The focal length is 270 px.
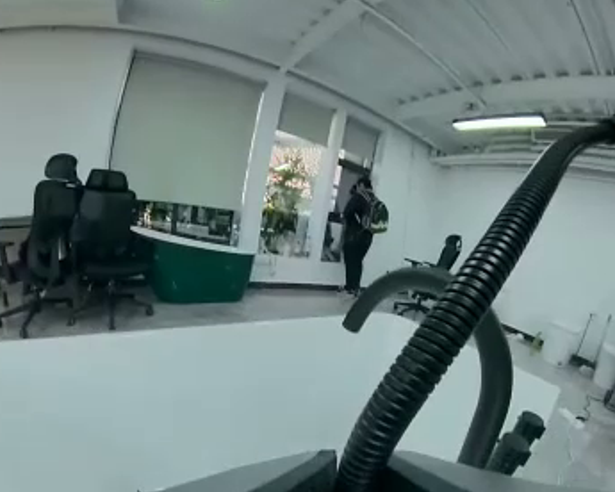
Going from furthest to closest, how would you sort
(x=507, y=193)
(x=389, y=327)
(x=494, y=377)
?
(x=507, y=193)
(x=389, y=327)
(x=494, y=377)

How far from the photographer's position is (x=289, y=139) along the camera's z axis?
3614mm

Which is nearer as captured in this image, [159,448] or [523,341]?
[159,448]

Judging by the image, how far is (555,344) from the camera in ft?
7.022

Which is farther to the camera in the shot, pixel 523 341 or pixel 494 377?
pixel 523 341

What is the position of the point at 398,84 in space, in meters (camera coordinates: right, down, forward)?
(1.093, -2.159, 3.328)

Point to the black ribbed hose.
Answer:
[460, 298]

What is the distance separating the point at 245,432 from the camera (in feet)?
2.201

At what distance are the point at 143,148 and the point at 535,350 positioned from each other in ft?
17.501

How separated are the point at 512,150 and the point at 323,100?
2.847 m

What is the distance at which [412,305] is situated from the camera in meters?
3.434

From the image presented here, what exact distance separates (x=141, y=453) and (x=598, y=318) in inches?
175.35

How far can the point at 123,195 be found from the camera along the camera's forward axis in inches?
86.42

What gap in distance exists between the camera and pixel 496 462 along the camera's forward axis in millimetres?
223

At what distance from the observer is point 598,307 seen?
7.272ft

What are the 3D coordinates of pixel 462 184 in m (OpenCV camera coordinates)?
(2.602, -1.181, 4.292)

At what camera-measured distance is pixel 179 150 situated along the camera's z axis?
310.0 centimetres

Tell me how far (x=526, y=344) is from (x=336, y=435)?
350.4 centimetres
